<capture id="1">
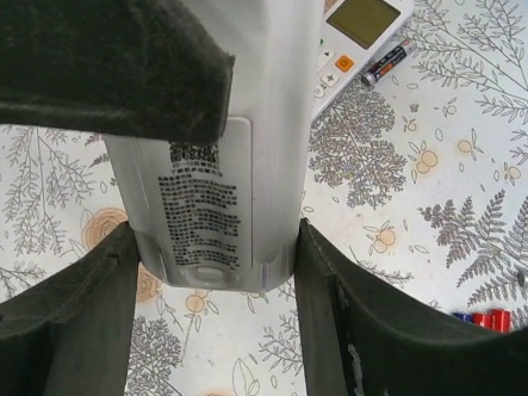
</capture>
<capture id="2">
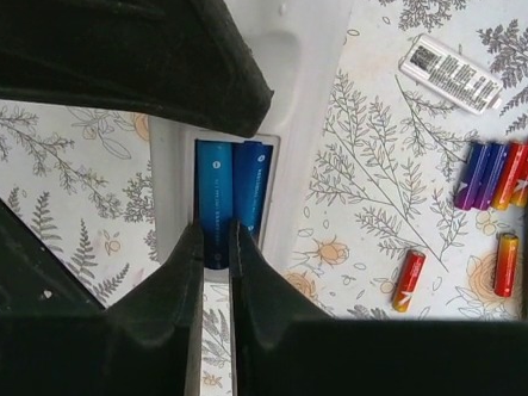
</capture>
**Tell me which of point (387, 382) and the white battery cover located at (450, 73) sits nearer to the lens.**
Point (387, 382) is closer to the camera.

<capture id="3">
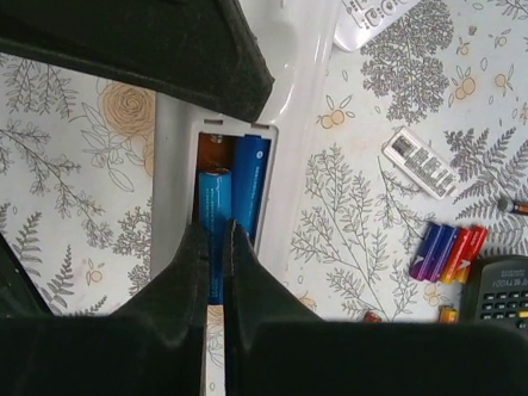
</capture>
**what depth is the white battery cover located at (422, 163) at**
33.1 cm.

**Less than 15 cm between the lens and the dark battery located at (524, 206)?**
No.

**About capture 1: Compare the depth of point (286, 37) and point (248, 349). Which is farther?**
Point (248, 349) is more distant.

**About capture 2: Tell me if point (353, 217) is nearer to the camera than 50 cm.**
Yes.

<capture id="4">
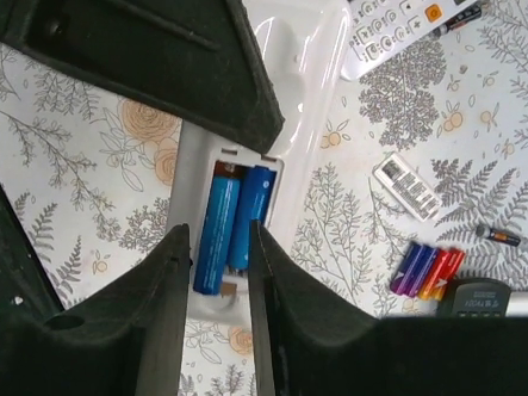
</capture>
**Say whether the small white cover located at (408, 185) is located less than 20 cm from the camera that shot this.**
No.

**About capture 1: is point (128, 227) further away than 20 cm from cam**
No.

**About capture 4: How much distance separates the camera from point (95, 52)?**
About 12.8 cm from the camera.

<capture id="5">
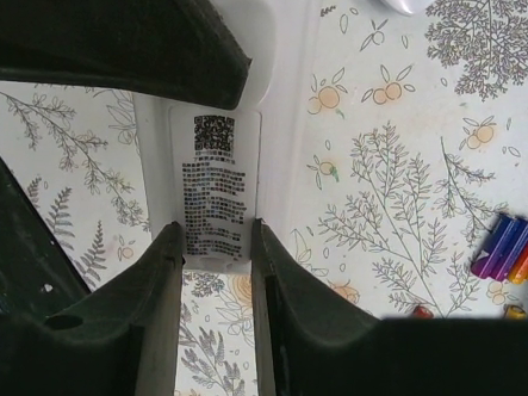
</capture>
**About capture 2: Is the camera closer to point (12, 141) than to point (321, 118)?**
No.

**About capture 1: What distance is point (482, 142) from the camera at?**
I'd say 31.8 cm.

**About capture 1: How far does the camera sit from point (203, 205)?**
Close to 11.2 cm.

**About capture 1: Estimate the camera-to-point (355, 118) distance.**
32.9 cm or so.

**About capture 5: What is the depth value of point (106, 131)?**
27.4 cm or so.

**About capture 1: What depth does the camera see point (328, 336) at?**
Close to 9.5 cm.

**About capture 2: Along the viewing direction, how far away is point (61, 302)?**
About 32.6 cm.

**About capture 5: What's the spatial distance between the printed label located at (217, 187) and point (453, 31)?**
Around 19.2 cm.

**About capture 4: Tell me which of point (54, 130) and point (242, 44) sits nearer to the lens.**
Point (242, 44) is nearer.

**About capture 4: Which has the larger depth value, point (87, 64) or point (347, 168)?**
My answer is point (347, 168).

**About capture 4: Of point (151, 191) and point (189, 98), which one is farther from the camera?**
Point (151, 191).

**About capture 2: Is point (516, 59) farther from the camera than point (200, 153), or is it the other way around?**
It's point (516, 59).

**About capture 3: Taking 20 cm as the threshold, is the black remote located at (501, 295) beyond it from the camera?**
Yes.

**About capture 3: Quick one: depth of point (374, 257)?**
That's 34.6 cm.

